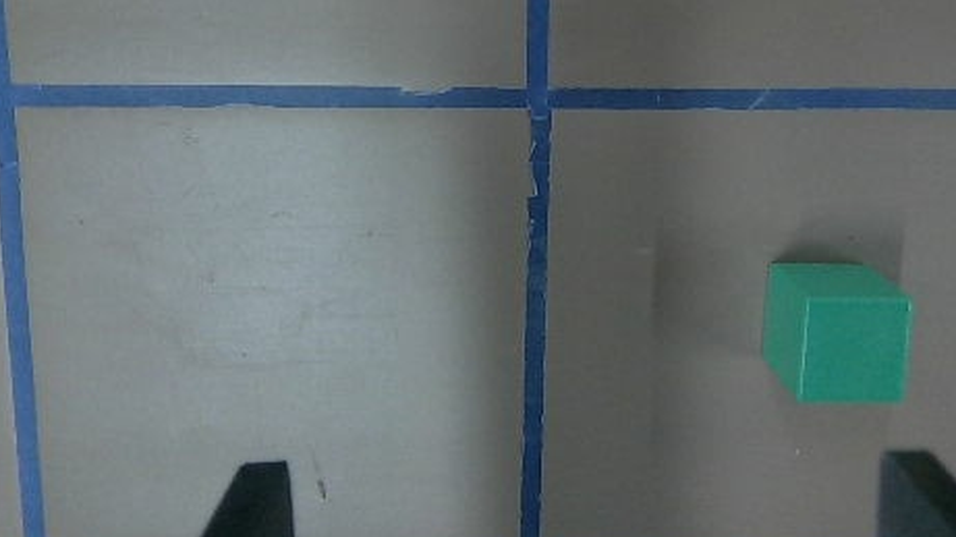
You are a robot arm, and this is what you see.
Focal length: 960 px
Input: gripper pushed 40 centimeters where it points... still short of the green cube near 836,334?
[A] Yes
[B] No
Output: B
Input: Gripper needs to go left or right to reach the green cube near 836,334?
[A] left
[B] right
Output: B
